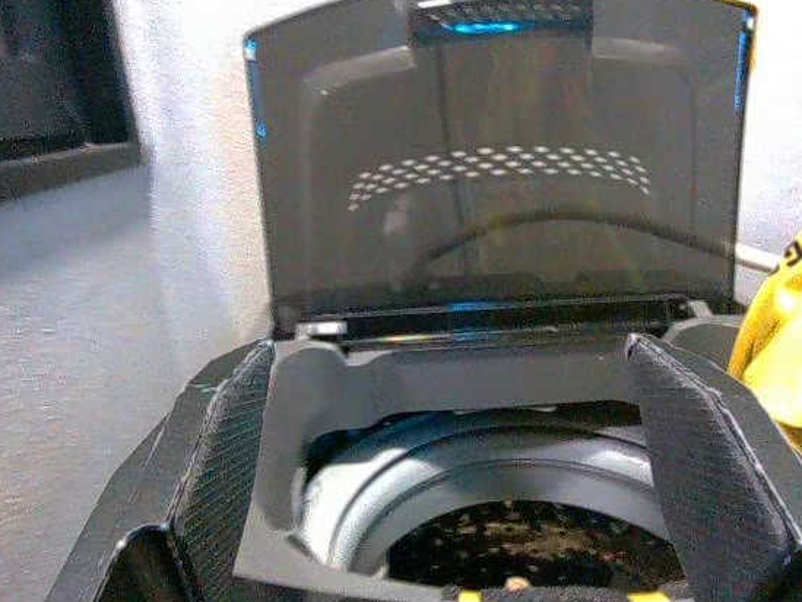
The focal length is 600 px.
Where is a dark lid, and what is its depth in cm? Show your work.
Position in the image: (512, 136)
Edges: (259, 162), (741, 130)
Size in pixels = √((741 − 259)² + (162 − 130)²) = 483 px
Physical size ≈ 41.9 cm
Depth = focal length × physical size / size in pixels = 600 × 41.9 / 483 = 52.0 cm
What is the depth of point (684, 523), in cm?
9.0
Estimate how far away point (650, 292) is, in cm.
54.4
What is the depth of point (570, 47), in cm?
48.8
